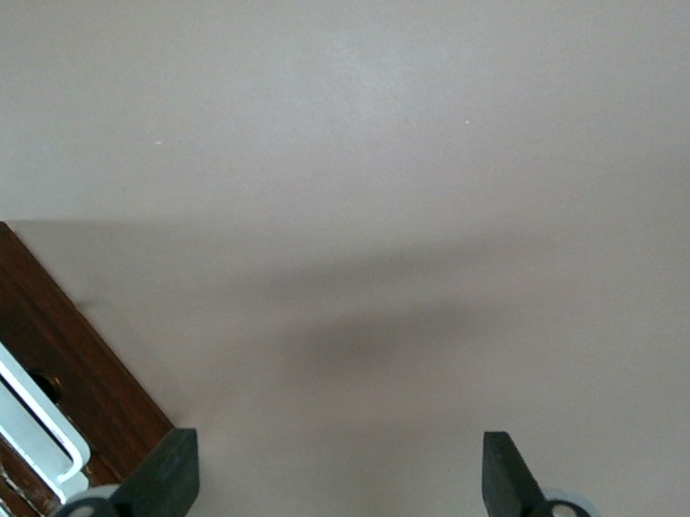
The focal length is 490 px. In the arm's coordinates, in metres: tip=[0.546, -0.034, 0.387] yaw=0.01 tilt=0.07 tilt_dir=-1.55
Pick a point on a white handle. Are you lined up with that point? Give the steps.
White handle: at (18, 401)
Spot straight below the gripper: (359, 224)
Gap right in the image ≈ -0.286 m
Gap up in the image ≈ -0.121 m
Image right, in the arm's axes = (cos(yaw), sin(yaw)) = (cos(0.01), sin(0.01)) = (1.000, 0.010)
Image up, in the arm's axes = (-sin(yaw), cos(yaw)) = (-0.010, 1.000)
Move = gap right × image right + gap up × image up = -0.286 × (1.000, 0.010) + (-0.121) × (-0.010, 1.000) = (-0.285, -0.124) m
New position = tip + move = (0.546, -0.034) + (-0.285, -0.124) = (0.261, -0.158) m
Distance to move = √((-0.285)² + (-0.124)²) = 0.311 m
Lined up (within 0.02 m)? 0.311 ≥ 0.02, so no
